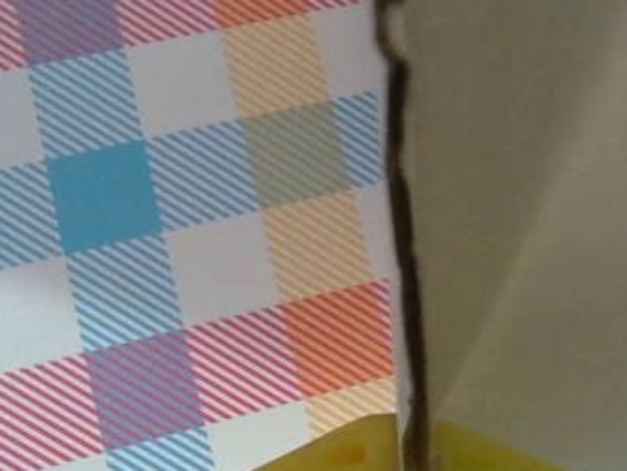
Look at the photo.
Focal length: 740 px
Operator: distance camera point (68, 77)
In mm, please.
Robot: 690 mm.
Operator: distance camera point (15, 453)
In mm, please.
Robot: 673 mm.
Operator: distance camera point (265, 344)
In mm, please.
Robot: 681 mm.
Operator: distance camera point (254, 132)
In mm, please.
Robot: 691 mm.
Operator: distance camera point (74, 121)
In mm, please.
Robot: 688 mm.
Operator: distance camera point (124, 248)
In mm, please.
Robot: 683 mm.
